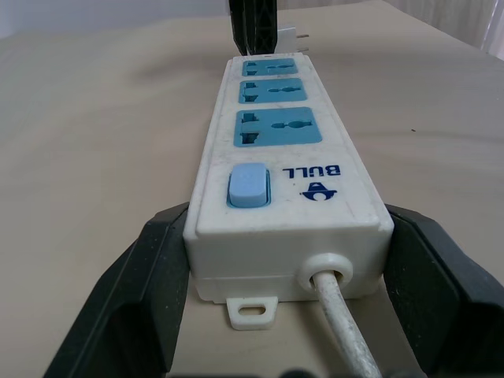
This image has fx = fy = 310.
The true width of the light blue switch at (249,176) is 1.1 centimetres.
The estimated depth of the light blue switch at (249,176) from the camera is 9.1 centimetres.
